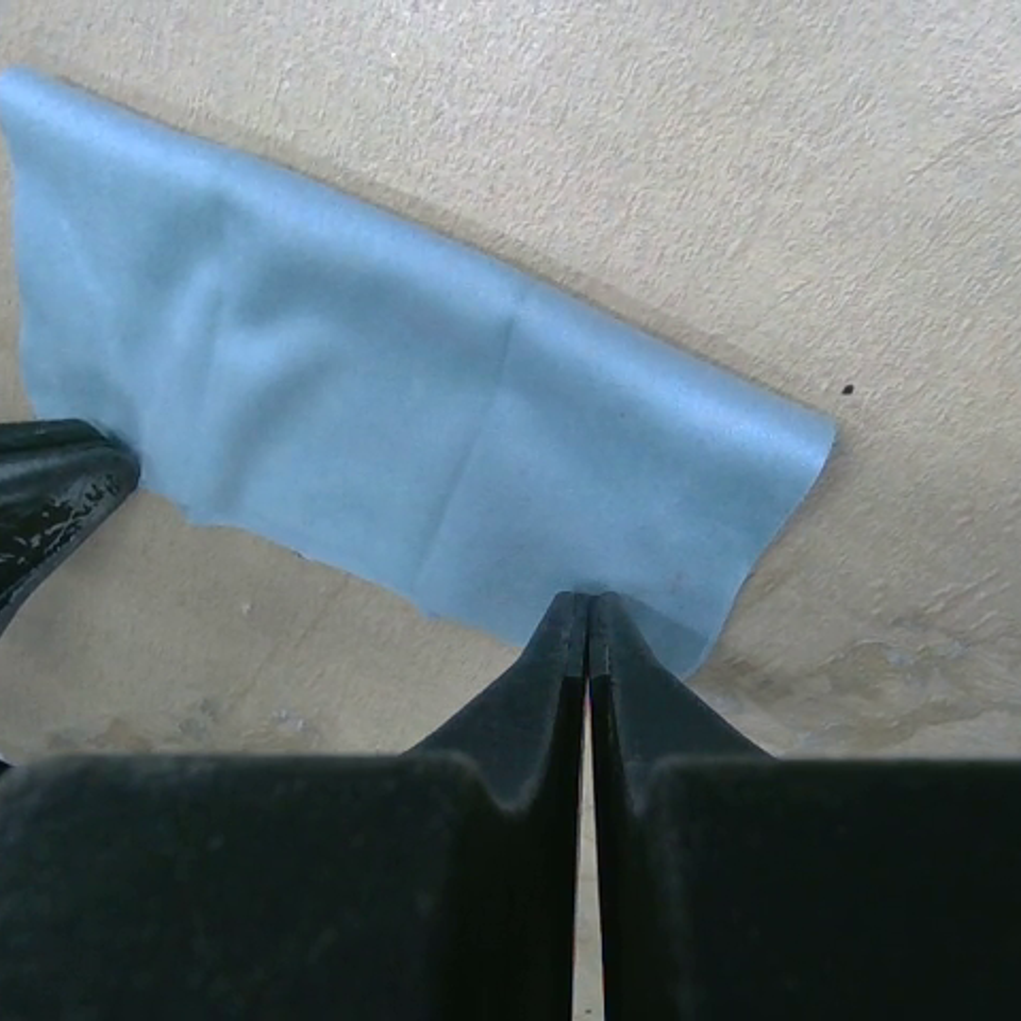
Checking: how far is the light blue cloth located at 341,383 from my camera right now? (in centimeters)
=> 14.2 centimeters
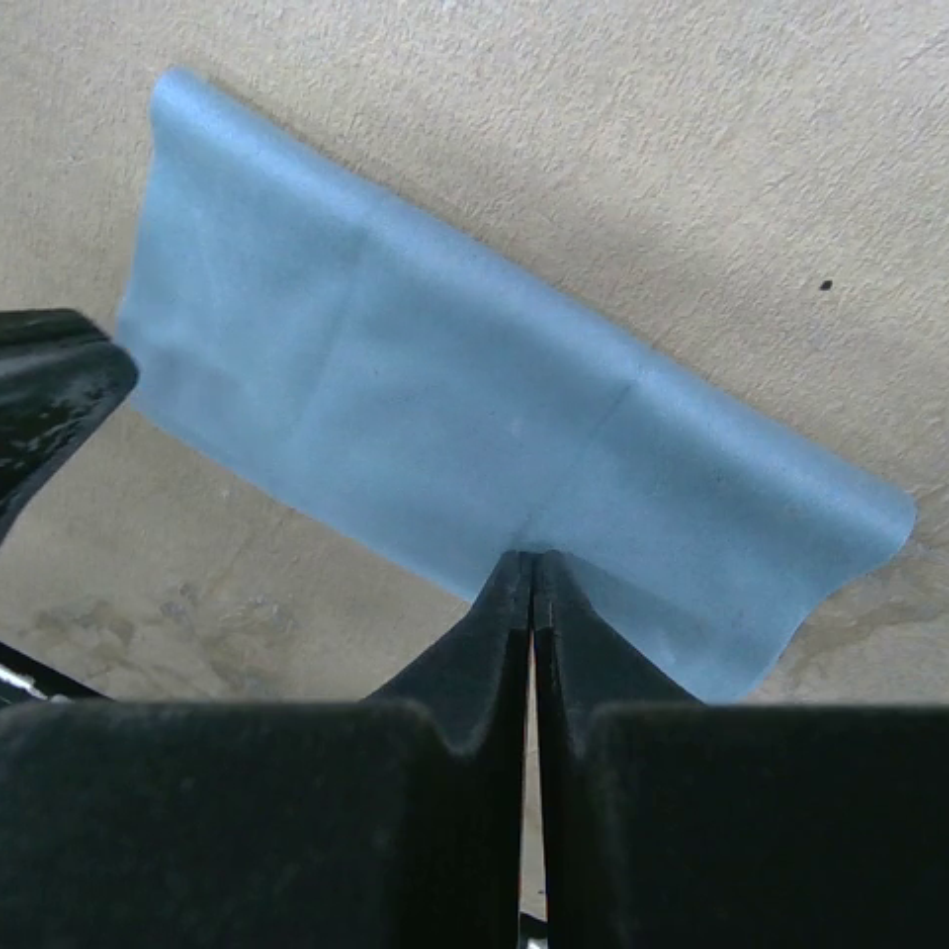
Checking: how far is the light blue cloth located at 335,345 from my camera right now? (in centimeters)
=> 14.0 centimeters
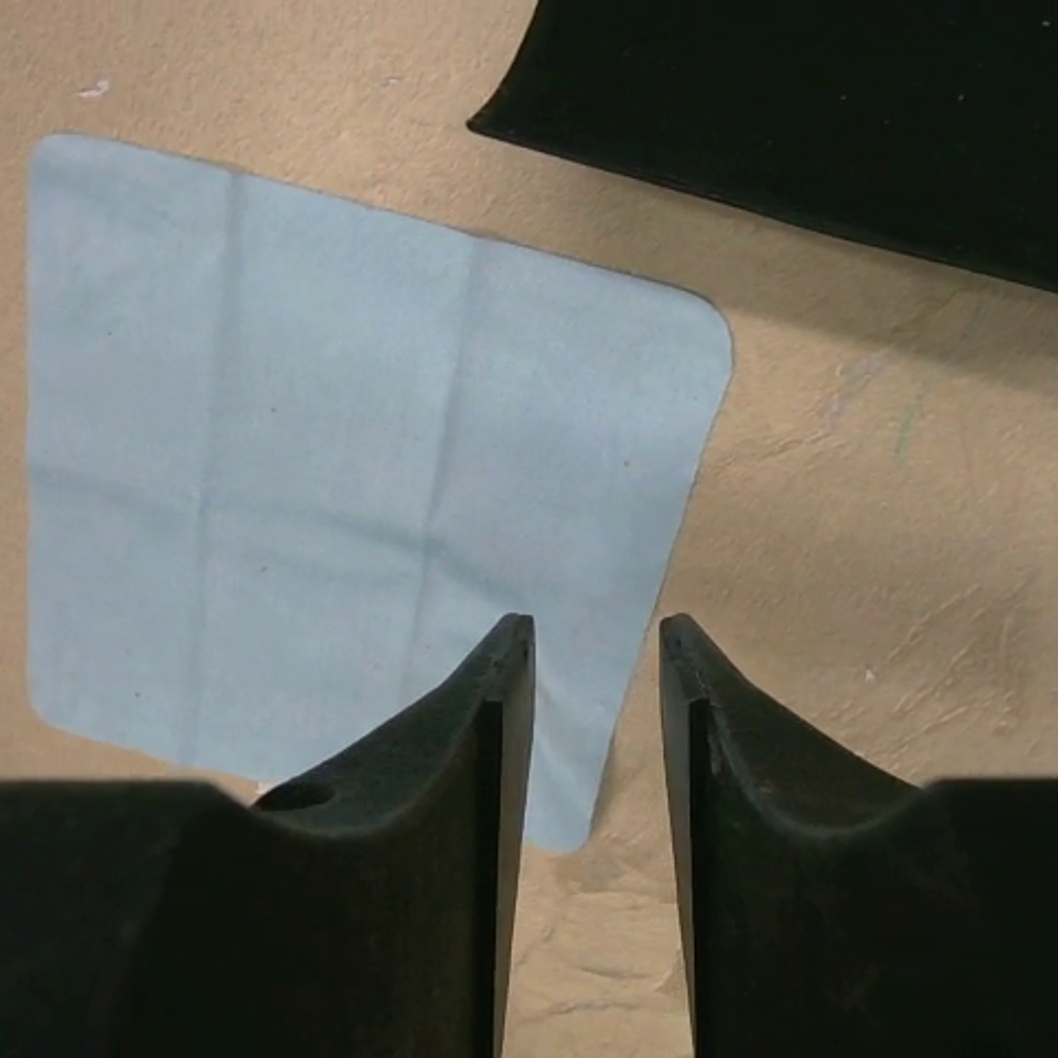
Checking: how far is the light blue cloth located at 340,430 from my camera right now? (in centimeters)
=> 17.7 centimeters
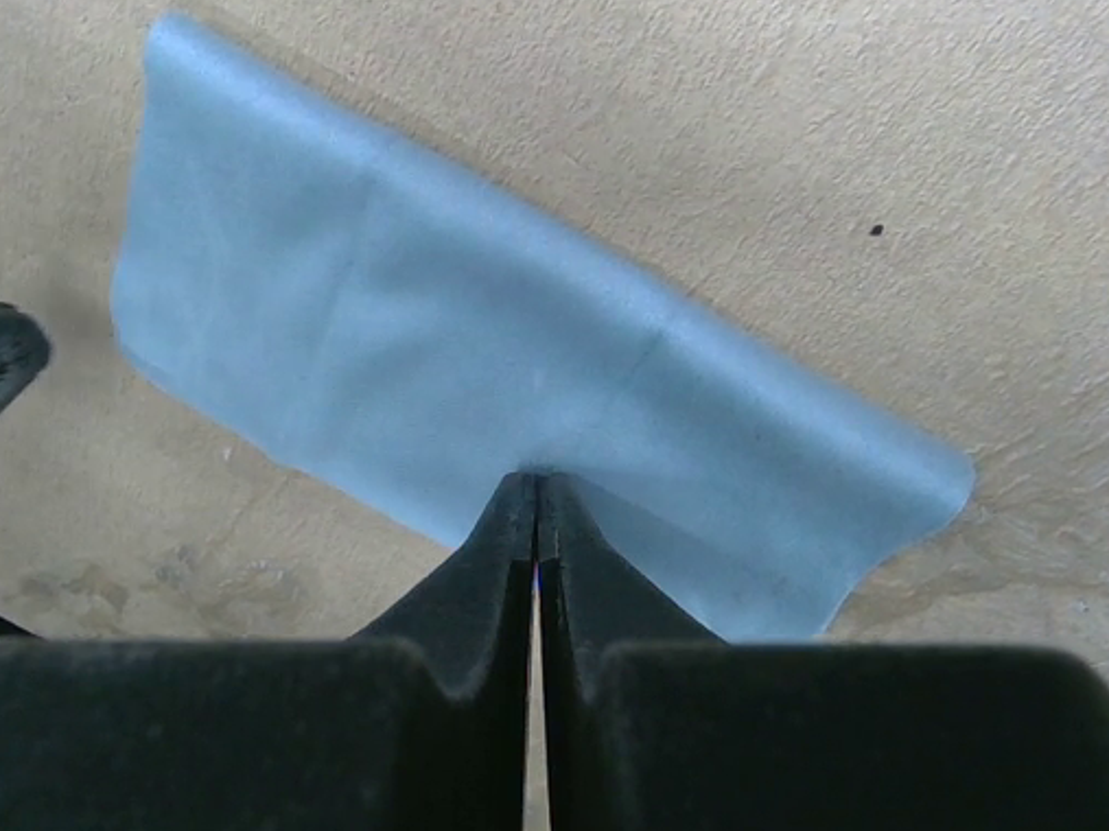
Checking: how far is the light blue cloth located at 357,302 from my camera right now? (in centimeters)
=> 14.5 centimeters
